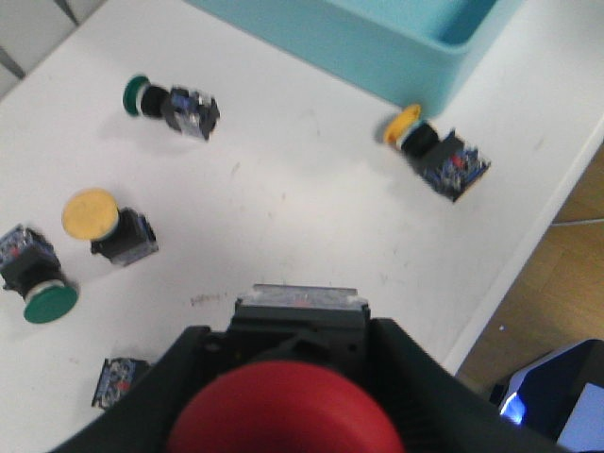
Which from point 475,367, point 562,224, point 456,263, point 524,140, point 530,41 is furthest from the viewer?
point 562,224

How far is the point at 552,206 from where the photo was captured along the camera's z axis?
363 mm

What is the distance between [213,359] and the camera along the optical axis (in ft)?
0.335

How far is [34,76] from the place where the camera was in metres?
0.469

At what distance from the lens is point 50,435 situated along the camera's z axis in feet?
1.132

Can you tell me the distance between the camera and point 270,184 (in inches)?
15.70

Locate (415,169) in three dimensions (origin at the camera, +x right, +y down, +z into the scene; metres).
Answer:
(0.095, -0.030, 0.386)

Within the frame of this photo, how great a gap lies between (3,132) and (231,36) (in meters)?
0.239

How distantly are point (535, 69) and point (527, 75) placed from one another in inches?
0.41

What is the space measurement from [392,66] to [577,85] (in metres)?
0.169

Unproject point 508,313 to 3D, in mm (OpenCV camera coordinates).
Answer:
(500, 262, 1132)

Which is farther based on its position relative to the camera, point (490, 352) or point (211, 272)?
point (490, 352)

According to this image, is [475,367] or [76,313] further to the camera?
[475,367]

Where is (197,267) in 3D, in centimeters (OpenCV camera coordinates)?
(-8.6, 5.1, 38.0)

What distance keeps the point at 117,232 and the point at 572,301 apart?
1125 millimetres

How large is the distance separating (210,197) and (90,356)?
6.14 inches

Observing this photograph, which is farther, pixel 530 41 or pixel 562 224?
pixel 562 224

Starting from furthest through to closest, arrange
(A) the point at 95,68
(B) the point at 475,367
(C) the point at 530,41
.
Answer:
(B) the point at 475,367 → (A) the point at 95,68 → (C) the point at 530,41

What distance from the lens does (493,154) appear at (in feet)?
1.256

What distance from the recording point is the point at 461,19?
43.4cm

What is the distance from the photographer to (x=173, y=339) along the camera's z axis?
1.187ft

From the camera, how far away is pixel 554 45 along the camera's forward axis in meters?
0.414

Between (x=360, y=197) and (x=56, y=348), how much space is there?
271 millimetres
